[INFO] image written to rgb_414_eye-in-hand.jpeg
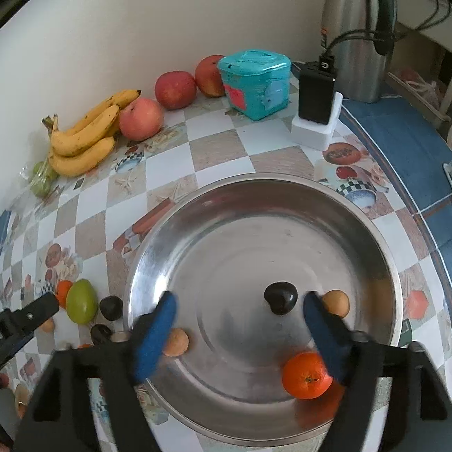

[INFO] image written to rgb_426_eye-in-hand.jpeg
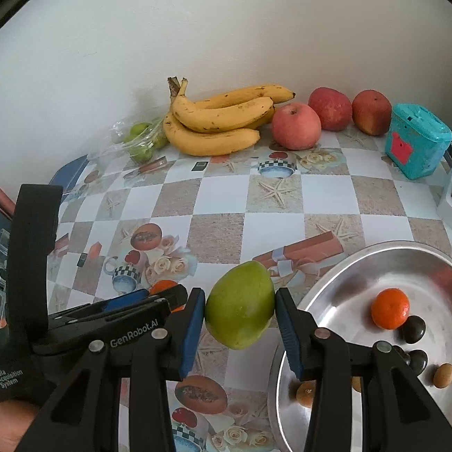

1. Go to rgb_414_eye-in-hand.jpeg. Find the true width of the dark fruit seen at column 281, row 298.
2.5cm
